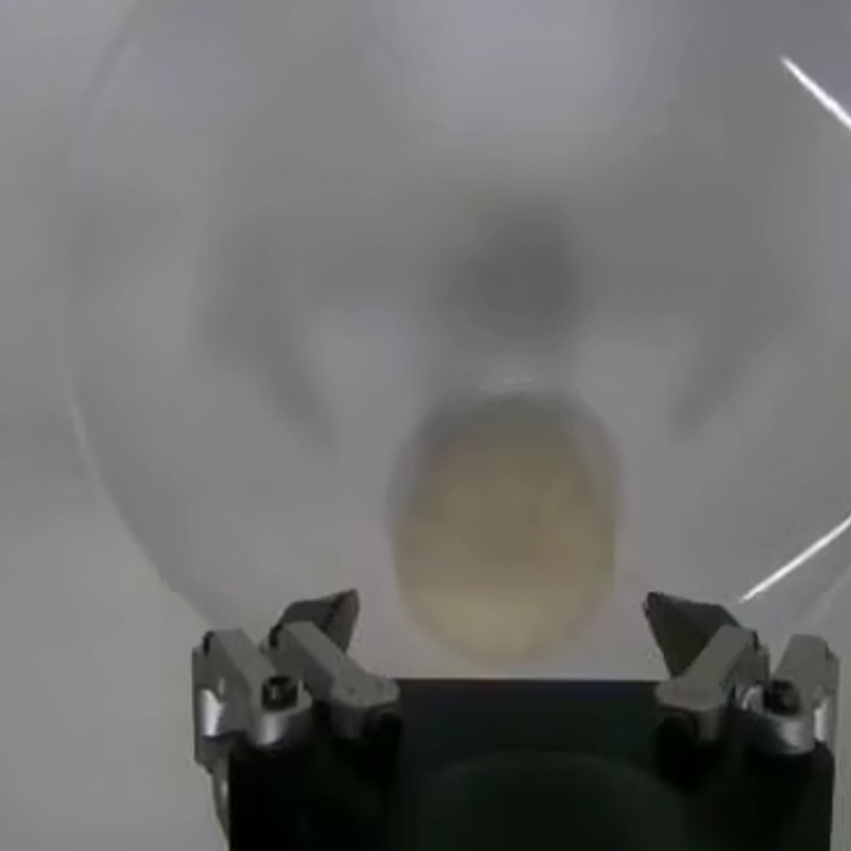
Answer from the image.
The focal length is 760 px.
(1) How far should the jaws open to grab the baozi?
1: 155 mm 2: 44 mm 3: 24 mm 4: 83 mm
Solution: 4
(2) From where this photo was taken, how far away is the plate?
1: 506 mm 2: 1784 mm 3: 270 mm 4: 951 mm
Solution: 3
